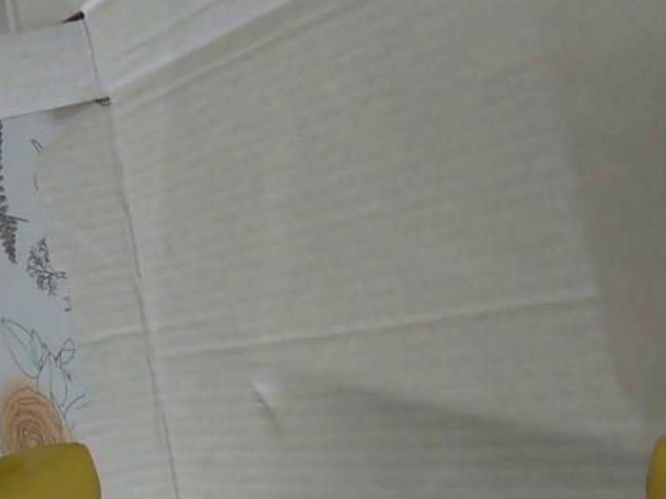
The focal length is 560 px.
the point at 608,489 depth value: 10.1 centimetres.
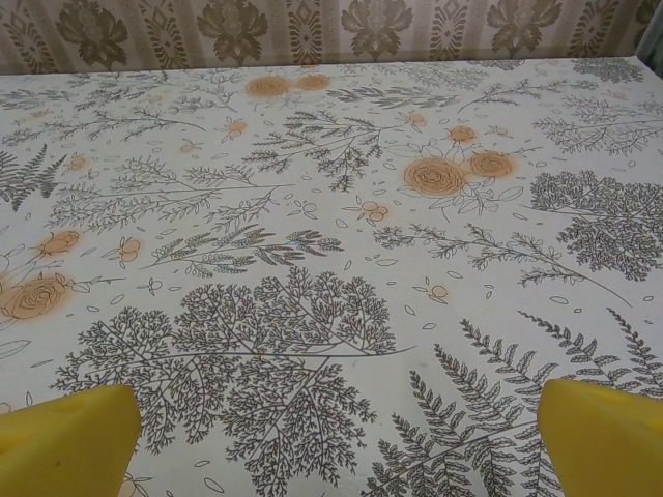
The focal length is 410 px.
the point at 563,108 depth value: 32.0 centimetres.
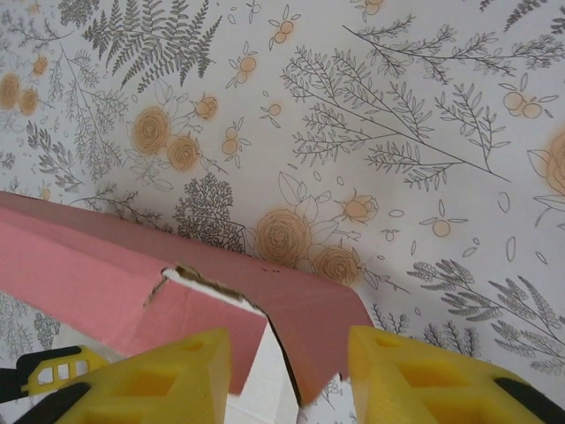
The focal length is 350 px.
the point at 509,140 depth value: 18.2 centimetres.
